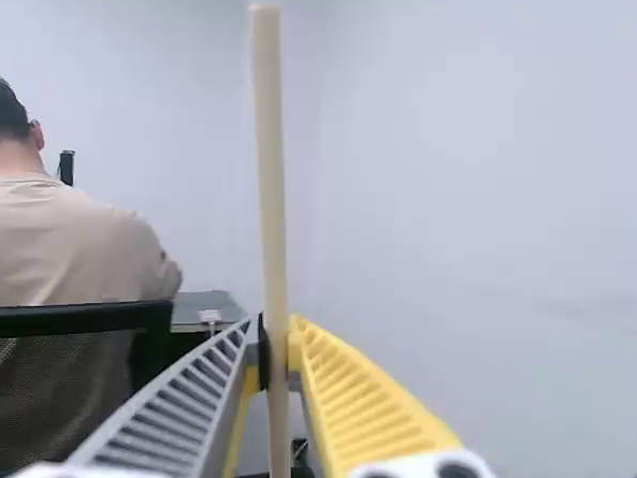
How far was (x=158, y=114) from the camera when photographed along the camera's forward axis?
1733 mm

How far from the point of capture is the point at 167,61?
5.716ft

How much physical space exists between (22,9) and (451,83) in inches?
58.45

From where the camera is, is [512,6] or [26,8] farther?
[26,8]

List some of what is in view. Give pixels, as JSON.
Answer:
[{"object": "single wooden chopstick", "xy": [270, 179]}]

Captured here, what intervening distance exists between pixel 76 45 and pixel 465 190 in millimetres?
1432

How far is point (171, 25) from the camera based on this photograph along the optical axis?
174.8 centimetres

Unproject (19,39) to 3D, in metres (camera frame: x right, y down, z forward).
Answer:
(-1.014, -0.679, 1.618)

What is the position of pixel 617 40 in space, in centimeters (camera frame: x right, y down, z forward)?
(45.0, -29.9, 75.5)

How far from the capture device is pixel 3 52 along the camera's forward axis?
5.253 ft

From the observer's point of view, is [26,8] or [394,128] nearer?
[394,128]

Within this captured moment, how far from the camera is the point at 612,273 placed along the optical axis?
766mm

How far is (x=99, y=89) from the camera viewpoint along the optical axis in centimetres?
168.4

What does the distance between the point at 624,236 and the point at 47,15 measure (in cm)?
181.8

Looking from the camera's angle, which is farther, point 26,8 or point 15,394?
point 26,8

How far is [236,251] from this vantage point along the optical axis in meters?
1.788

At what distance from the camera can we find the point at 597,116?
0.783 m

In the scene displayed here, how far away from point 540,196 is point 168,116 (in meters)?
1.323
